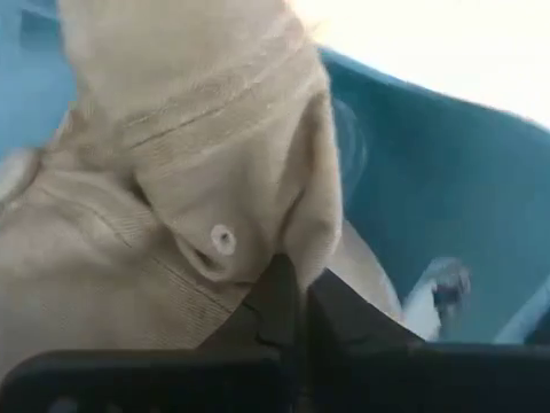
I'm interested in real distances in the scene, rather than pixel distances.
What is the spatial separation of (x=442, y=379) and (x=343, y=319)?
0.03m

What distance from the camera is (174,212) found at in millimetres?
115

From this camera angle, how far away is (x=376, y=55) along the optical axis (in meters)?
0.20

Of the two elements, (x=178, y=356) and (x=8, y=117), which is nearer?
(x=178, y=356)

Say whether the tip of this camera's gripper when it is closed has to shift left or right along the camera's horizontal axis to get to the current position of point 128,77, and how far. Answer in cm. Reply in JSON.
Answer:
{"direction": "left", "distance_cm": 5.0}

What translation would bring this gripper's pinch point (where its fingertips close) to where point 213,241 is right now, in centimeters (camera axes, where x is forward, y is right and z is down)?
(0.5, -2.5, -0.8)

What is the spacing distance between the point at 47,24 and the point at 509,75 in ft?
0.81

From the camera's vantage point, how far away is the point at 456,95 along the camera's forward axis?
223 mm

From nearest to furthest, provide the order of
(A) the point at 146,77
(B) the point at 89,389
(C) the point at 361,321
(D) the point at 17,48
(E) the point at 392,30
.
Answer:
1. (B) the point at 89,389
2. (C) the point at 361,321
3. (A) the point at 146,77
4. (D) the point at 17,48
5. (E) the point at 392,30

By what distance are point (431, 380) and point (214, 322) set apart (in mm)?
93

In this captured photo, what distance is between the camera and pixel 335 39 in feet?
0.62

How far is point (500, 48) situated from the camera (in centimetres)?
21.3

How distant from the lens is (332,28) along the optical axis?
0.19 m

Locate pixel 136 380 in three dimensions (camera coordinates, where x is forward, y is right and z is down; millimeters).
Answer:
(34, -13, 16)

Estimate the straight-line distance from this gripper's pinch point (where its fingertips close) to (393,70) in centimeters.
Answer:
14.6

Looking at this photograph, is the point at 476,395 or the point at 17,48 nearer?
the point at 476,395

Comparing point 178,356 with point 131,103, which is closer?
point 178,356

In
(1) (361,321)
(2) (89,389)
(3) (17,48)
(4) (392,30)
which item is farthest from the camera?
(4) (392,30)

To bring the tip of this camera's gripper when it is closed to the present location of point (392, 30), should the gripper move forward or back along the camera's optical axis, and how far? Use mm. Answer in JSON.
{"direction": "forward", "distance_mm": 84}

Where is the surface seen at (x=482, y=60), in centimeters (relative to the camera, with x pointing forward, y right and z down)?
(21.4, 11.7, -8.3)

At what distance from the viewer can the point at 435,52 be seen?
8.08 inches

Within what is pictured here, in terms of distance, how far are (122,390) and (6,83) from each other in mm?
188

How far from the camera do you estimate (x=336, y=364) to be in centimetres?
6.5

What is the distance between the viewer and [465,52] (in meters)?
0.21

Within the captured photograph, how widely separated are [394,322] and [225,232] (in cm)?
6.2

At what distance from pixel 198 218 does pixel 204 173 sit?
0.048 feet

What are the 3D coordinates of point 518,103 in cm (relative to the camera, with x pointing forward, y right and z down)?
(23.6, 15.1, -6.4)
